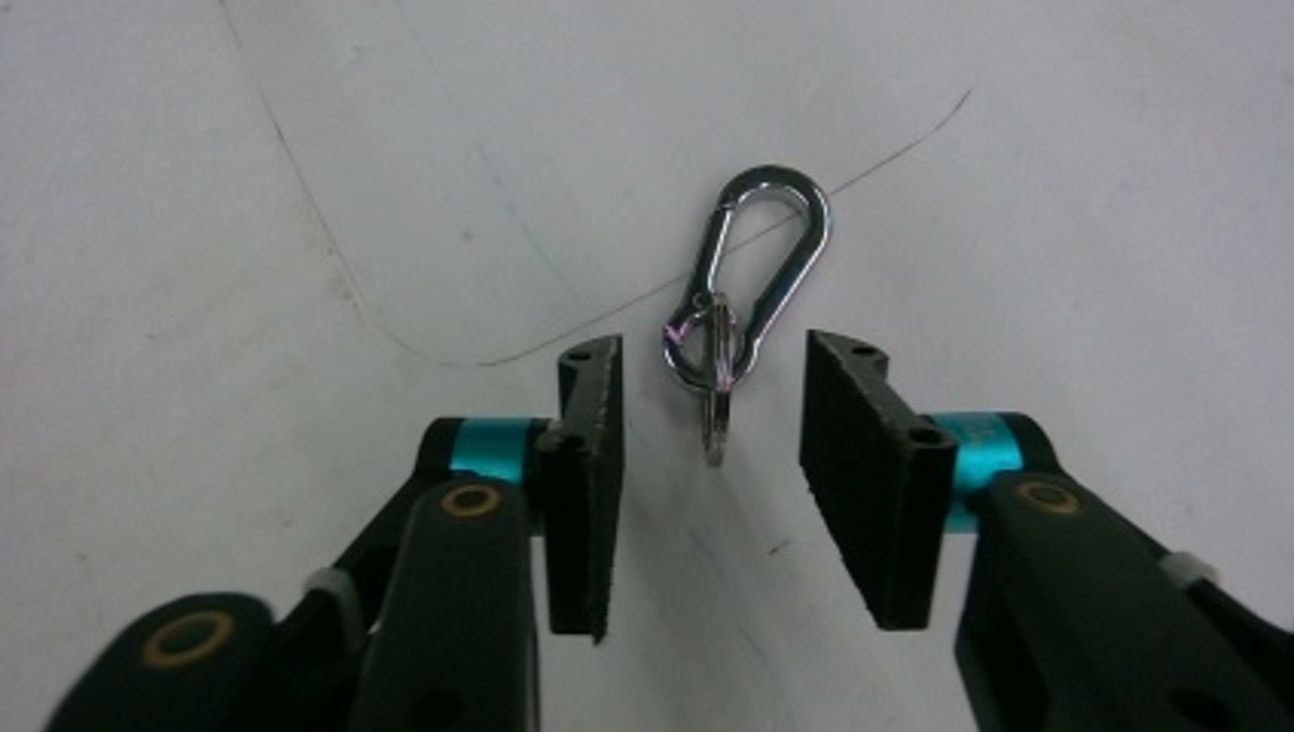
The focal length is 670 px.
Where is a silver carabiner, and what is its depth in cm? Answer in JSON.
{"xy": [703, 312], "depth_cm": 13.0}
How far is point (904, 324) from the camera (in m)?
0.129
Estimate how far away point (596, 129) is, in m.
0.140
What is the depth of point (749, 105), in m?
0.140
